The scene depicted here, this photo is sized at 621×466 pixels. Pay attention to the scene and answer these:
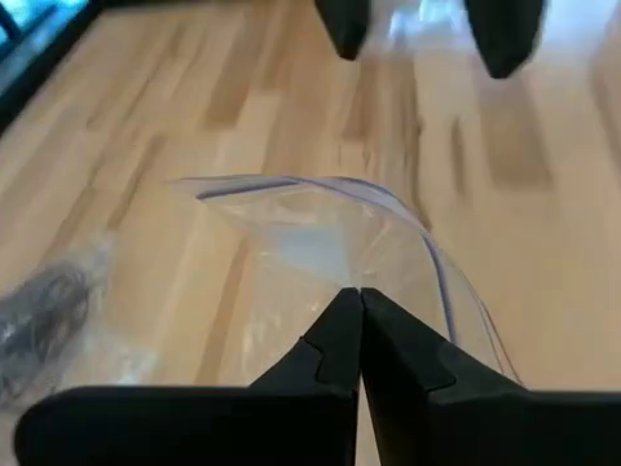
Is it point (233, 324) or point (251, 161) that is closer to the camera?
point (233, 324)

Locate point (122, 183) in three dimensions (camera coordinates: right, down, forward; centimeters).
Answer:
(-17.1, -4.5, 38.3)

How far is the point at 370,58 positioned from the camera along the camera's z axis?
0.432 metres

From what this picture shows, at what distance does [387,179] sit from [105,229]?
0.235m

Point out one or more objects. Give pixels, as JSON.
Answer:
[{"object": "clear bag", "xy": [340, 246]}]

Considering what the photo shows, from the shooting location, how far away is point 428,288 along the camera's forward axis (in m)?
0.269

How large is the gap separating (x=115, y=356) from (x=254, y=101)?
27.3cm

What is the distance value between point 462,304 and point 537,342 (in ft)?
0.150

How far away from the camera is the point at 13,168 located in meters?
0.425

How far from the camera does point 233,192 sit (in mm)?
351

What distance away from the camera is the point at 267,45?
48.3cm

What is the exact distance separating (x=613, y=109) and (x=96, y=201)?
44.3cm

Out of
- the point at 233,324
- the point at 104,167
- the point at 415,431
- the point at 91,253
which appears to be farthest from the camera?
the point at 104,167

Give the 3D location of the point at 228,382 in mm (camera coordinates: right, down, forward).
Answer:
(-50, 91, 254)

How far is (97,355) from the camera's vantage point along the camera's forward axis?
0.260 m

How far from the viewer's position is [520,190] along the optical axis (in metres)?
0.300

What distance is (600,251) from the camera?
0.262 metres

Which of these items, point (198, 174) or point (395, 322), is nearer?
point (395, 322)
